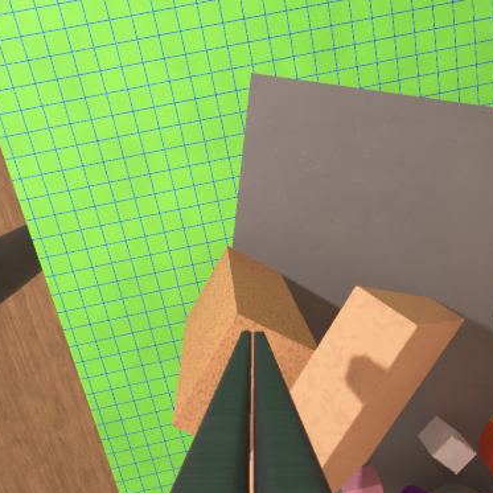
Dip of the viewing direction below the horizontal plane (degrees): 76 degrees
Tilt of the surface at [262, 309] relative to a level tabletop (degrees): 90 degrees
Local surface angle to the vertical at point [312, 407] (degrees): 48 degrees
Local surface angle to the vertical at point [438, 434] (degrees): 0 degrees
